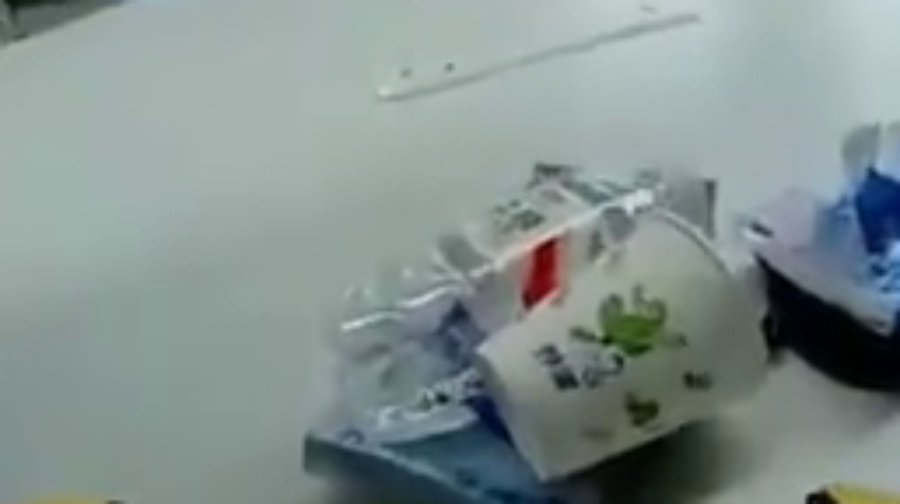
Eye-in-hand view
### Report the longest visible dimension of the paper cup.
8.7 cm

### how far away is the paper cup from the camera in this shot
22.1 cm

